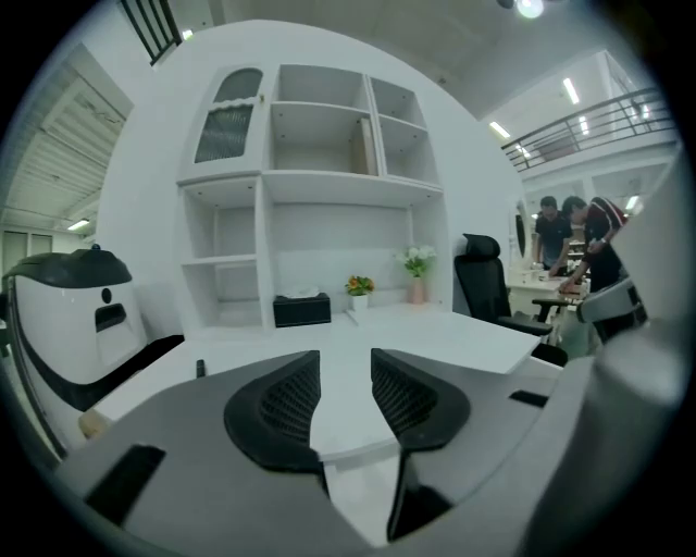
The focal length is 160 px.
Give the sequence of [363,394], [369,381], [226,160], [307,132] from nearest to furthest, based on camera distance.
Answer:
[363,394] → [369,381] → [226,160] → [307,132]

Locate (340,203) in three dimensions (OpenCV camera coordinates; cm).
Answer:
(-2.0, -32.7, 73.2)

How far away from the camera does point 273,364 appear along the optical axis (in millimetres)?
81

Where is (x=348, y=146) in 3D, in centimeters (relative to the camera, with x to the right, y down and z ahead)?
(1.6, -61.4, 67.2)

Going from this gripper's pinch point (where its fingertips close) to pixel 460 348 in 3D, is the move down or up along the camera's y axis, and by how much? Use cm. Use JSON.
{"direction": "down", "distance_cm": 13.3}

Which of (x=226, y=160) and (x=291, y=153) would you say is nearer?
(x=226, y=160)

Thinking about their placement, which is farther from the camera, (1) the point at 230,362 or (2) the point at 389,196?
(2) the point at 389,196

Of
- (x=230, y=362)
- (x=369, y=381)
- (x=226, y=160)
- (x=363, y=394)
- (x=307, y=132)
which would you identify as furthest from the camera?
(x=307, y=132)

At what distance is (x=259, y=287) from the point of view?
1.442 feet

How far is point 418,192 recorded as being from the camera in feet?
1.971

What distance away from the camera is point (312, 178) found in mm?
490

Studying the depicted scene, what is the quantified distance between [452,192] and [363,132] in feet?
2.533

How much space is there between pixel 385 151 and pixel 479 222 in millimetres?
864

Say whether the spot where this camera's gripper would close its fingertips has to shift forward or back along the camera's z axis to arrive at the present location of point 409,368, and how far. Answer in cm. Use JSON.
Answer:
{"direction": "back", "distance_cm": 4.3}

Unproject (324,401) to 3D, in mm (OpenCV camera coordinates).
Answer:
(-33, 206, 222)

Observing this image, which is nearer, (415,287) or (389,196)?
(389,196)

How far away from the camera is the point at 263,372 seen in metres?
0.071

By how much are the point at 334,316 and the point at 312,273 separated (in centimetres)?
20.7

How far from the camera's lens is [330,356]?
14.40 inches

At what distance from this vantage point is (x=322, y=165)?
69.1 cm

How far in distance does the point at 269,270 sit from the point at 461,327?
0.673m

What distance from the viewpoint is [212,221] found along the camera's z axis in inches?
22.07

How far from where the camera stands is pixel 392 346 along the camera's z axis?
1.299 feet

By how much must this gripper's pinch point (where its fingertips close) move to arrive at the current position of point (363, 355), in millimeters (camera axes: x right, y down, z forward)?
(36, 142, 256)

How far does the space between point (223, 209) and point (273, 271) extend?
14.77 inches

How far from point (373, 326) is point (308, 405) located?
1.560ft

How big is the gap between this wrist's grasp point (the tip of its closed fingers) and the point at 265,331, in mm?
433
